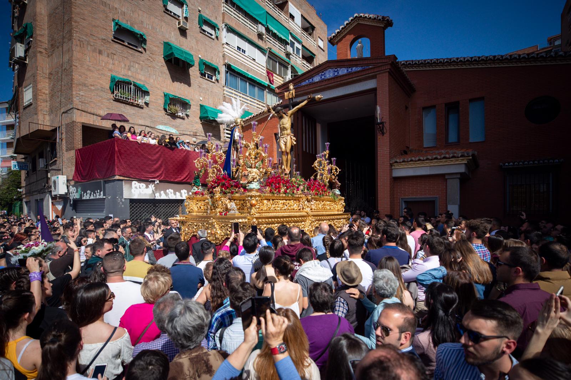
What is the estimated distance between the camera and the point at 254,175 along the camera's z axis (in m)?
9.83

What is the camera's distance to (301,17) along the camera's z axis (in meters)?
35.0

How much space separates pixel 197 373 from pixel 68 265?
3.66 meters

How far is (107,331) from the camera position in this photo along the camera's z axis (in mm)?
2539

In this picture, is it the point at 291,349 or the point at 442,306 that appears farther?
the point at 442,306

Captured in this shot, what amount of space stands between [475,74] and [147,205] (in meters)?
17.2

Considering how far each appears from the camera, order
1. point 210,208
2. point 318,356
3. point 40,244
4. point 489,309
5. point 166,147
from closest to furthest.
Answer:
point 489,309
point 318,356
point 40,244
point 210,208
point 166,147

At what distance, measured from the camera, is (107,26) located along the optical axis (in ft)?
57.8

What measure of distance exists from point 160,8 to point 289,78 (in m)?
15.6

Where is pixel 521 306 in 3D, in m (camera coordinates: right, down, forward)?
(2.05, 1.01, 2.65)

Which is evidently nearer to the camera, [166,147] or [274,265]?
[274,265]

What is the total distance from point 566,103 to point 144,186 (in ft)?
62.2

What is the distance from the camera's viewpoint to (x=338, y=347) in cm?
191

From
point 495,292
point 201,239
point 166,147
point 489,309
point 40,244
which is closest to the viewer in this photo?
point 489,309

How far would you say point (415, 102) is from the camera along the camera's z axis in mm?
15969

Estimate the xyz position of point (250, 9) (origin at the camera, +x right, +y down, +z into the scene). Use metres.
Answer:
(-3.10, -16.12, 27.20)

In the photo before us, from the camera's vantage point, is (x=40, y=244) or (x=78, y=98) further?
(x=78, y=98)

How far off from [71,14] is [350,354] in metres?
21.2

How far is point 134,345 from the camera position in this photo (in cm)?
285

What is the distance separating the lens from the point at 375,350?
152 centimetres

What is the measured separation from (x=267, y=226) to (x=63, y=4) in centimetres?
1792

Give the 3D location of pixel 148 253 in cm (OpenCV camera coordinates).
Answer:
(-294, 137, 658)

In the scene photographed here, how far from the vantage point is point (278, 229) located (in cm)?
671
